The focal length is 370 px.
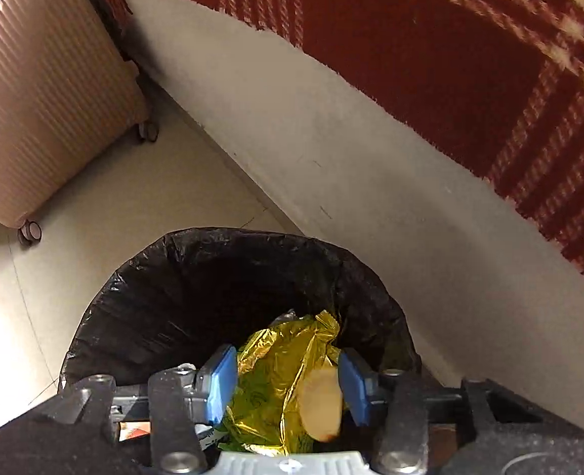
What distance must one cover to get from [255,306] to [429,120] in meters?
0.246

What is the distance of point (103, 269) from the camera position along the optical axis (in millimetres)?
780

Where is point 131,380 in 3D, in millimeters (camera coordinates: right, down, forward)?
(-158, 138, 329)

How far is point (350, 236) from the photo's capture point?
491 millimetres

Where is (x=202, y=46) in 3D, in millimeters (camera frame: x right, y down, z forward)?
(-123, -267, 468)

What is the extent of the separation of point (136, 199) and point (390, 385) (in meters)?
0.862

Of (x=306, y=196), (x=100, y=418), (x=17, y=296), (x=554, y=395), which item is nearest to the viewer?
(x=100, y=418)

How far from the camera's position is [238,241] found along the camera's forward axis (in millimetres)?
285

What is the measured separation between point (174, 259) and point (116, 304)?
67 millimetres

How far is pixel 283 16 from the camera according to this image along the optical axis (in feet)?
0.617

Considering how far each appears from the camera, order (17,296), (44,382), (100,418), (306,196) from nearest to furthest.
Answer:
(100,418) → (306,196) → (44,382) → (17,296)

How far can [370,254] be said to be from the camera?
473mm

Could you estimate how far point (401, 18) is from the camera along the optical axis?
0.124 meters

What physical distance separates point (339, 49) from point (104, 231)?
31.65 inches

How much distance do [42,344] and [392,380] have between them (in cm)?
90.3

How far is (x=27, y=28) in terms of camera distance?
49.3cm

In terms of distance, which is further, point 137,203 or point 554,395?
point 137,203

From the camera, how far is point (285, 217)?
0.700 meters

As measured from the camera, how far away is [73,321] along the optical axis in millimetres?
737

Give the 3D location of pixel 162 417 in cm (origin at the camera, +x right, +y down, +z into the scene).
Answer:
(-2.7, 3.7, 6.9)

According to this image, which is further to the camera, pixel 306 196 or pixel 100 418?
pixel 306 196

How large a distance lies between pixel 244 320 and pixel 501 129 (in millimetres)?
291
